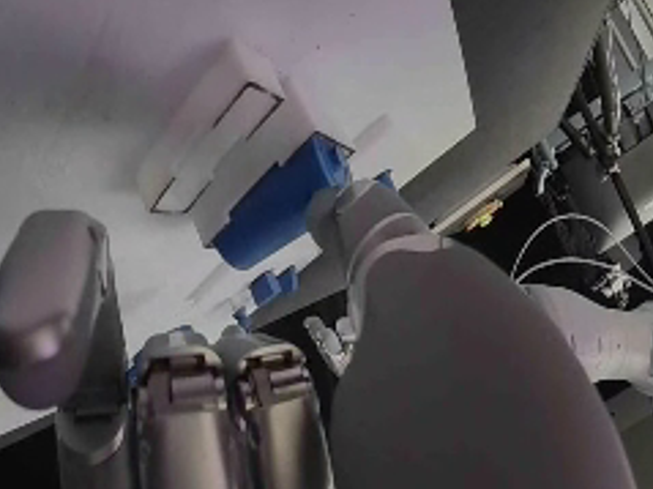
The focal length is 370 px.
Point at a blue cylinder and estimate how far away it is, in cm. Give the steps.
Location: (274, 208)
Endpoints: (227, 260), (339, 148)
Size in the image = sqrt((339 - 227)^2 + (260 - 148)^2) = 158 px
Real size ≈ 6.1 cm
Distance from the camera = focal length * real size / size in the image = 370 * 6.1 / 158 = 14.3 cm
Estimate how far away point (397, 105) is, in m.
0.191
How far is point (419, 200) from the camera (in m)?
0.479
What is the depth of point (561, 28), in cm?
22.2
